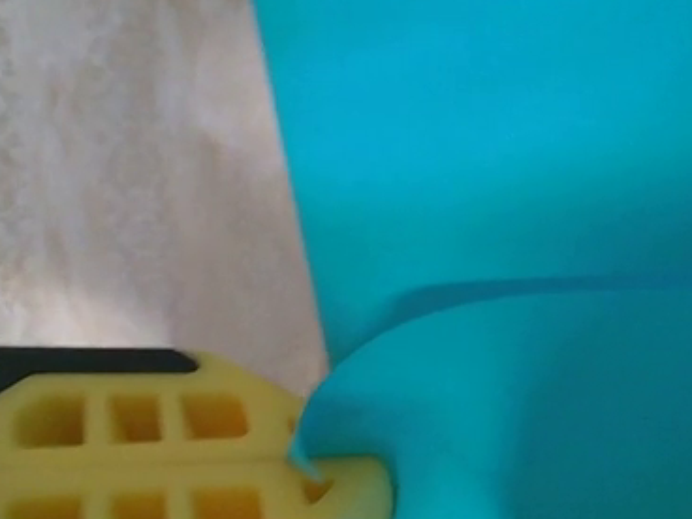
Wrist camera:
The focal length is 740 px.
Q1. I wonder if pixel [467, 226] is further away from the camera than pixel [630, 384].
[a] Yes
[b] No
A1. [a] Yes

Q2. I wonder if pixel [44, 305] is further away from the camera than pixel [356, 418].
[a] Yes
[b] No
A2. [a] Yes

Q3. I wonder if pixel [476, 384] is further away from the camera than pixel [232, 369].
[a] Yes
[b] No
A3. [b] No

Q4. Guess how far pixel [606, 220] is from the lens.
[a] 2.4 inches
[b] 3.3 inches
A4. [b] 3.3 inches

